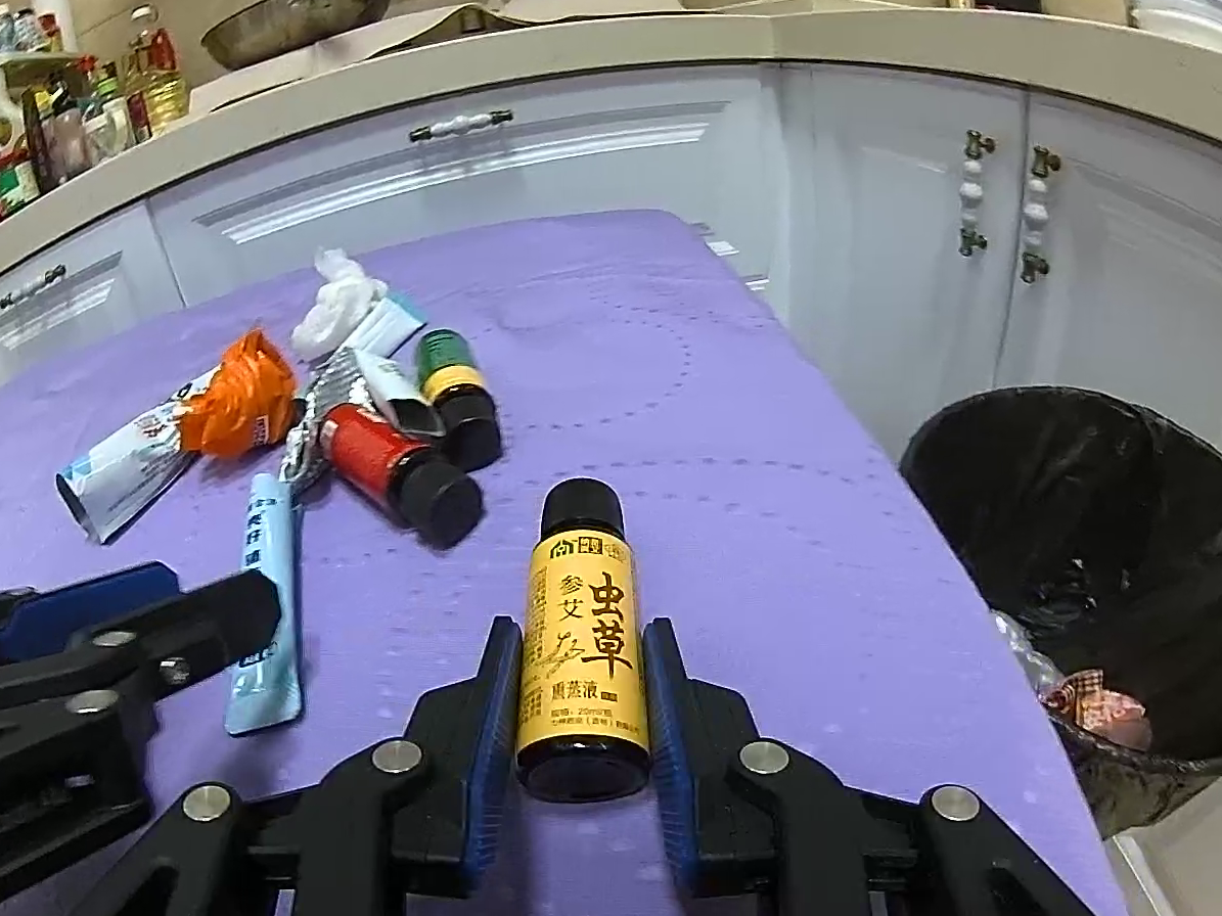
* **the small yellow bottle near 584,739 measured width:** 0.02 m
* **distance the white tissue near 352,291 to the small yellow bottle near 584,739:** 0.26 m
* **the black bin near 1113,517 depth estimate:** 0.32 m
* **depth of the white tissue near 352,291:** 0.28 m
